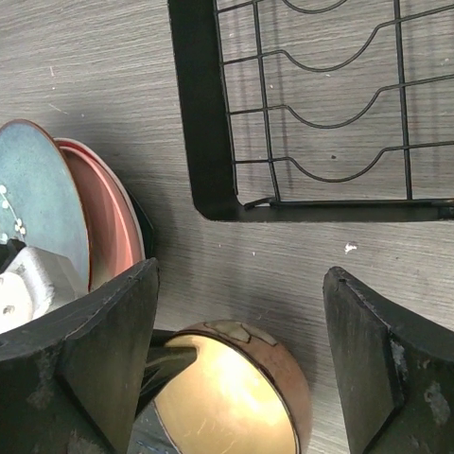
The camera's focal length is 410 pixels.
Because of the dark teal speckled plate near (31, 200), which side of the frame is the safe lane, left or right?
1) right
2) left
1
Placing a thin print of this photo face down on a lightbox and looking down through the paper, which side would the dark teal speckled plate near (31, 200) appear on: right or left?
1) left
2) right
2
